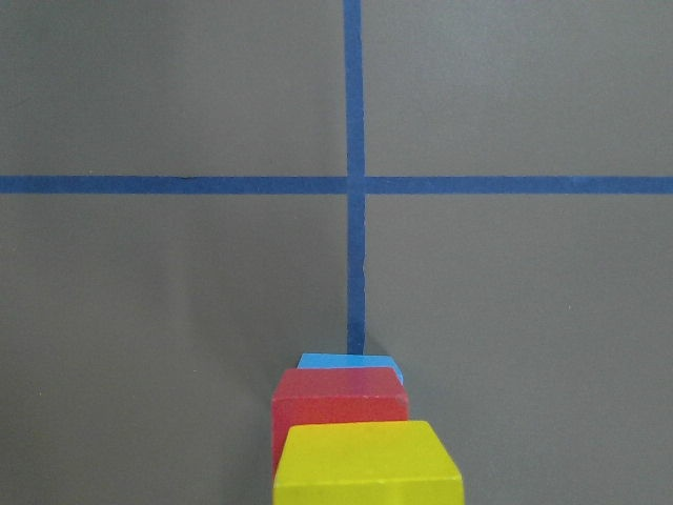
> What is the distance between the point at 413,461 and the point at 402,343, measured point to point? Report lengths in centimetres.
13.1 centimetres
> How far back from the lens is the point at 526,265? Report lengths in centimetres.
27.4 centimetres
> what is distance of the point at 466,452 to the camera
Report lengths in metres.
0.272 metres
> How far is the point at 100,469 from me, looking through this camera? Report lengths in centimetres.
27.0 centimetres
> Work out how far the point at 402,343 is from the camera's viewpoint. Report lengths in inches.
10.7 inches
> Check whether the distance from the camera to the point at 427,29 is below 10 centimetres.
No
